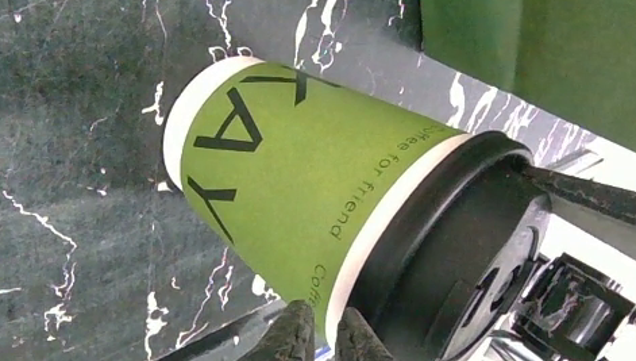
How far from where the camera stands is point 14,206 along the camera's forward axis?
0.184 m

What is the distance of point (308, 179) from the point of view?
0.165 metres

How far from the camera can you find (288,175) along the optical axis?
16.9 cm

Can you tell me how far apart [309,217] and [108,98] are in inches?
3.18

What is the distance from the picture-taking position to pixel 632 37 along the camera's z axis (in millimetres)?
215

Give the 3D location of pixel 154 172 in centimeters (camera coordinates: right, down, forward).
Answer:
(-6.1, -0.3, 22.0)

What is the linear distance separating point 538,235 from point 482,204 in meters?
0.041

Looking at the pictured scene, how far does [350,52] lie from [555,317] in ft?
1.015

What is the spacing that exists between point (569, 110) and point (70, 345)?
0.772 ft

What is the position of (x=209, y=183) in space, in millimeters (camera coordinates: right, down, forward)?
(-36, 1, 195)

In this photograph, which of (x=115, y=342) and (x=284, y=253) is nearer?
(x=284, y=253)

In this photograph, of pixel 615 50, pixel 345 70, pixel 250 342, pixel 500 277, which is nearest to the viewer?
pixel 500 277

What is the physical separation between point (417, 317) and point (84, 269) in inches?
5.29

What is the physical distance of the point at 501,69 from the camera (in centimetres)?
27.9

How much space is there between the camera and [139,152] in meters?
0.211

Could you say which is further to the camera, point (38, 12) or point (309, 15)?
point (309, 15)

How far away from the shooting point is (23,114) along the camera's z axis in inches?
6.85

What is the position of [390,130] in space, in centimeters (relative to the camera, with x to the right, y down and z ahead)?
(2.1, -1.4, 16.6)

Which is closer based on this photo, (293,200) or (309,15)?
(293,200)

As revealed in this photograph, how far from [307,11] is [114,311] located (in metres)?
0.145

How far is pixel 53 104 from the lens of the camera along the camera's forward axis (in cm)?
17.9

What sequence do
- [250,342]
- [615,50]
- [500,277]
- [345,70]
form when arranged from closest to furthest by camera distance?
[500,277]
[615,50]
[345,70]
[250,342]

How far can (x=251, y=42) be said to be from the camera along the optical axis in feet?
0.739
